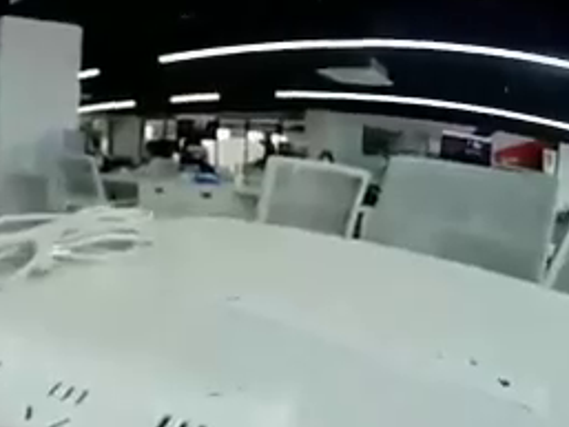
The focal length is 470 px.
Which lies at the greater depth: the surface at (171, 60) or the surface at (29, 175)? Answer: The surface at (171, 60)
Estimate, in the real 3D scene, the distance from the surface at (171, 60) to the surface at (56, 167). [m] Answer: 2.04 m
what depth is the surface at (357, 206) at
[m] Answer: 1.89 m
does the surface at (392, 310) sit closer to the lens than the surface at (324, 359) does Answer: No
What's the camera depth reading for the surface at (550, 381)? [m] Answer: 0.32 m
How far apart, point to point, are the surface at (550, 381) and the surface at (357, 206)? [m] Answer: 1.58 m
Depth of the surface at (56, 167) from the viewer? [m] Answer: 3.55 m
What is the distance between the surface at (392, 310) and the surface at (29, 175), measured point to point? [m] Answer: 4.17 m
